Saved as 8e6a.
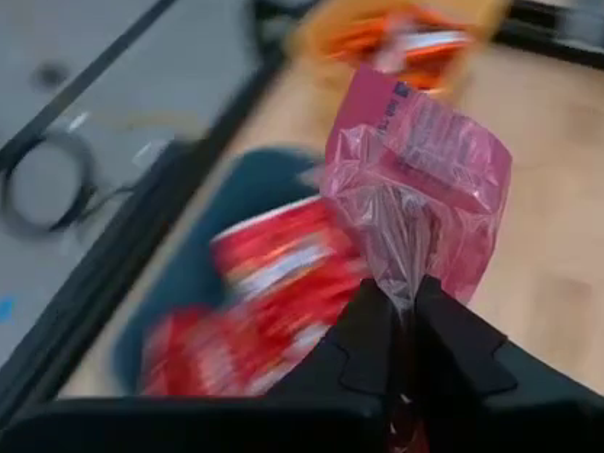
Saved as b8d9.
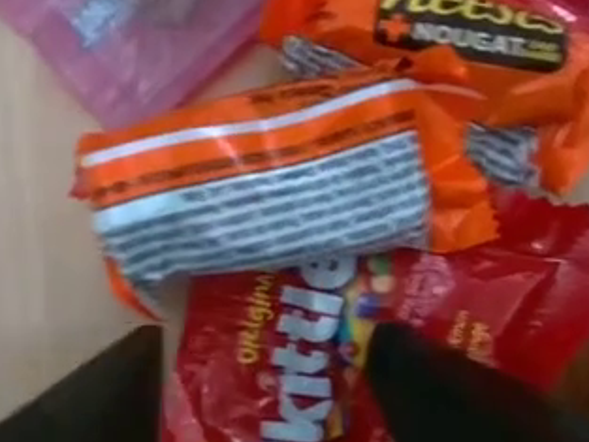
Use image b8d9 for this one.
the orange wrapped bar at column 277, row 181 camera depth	7.8 centimeters
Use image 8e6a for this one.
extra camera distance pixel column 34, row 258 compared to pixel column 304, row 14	90.4 centimeters
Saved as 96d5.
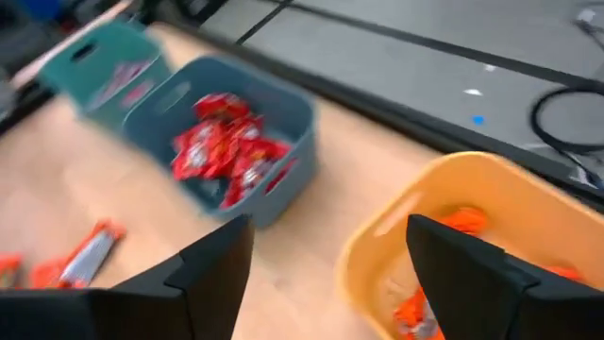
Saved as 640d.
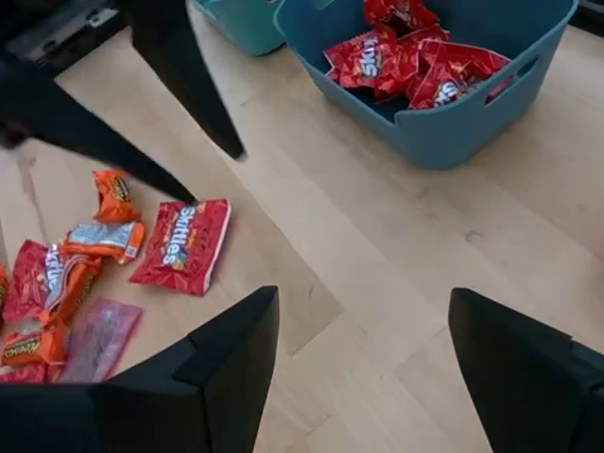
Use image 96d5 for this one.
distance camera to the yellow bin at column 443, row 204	25.3 centimeters
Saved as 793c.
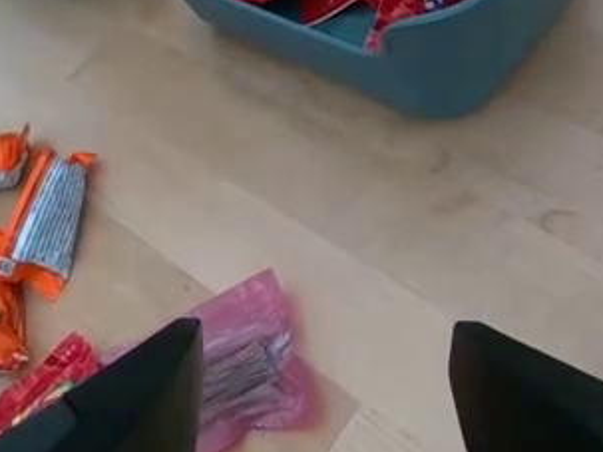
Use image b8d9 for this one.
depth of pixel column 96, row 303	9.8 centimeters
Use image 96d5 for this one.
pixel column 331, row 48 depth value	181.3 centimeters
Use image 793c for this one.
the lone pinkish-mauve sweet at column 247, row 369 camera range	24.9 centimeters
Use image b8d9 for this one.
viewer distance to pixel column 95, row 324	9.8 centimeters
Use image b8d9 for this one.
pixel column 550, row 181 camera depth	9.6 centimeters
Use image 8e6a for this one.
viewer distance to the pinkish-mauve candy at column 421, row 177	10.3 centimeters
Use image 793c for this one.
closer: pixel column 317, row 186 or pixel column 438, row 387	pixel column 438, row 387
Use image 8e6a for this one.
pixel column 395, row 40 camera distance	45.9 centimeters
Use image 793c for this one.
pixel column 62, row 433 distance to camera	6.4 centimeters
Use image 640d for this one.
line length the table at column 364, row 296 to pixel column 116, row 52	51.5 centimeters
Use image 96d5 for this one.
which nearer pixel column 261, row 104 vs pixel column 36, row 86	pixel column 261, row 104
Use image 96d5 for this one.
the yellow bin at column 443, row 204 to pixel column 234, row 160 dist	21.2 centimeters
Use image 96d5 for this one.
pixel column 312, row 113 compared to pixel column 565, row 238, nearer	pixel column 565, row 238
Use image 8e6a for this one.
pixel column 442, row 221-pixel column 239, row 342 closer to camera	pixel column 442, row 221
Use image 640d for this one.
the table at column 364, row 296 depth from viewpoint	27.7 centimeters
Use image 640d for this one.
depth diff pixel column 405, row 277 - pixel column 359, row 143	-7.2 centimeters
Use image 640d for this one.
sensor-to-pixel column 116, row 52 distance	58.0 centimeters
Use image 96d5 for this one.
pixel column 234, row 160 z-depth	33.3 centimeters
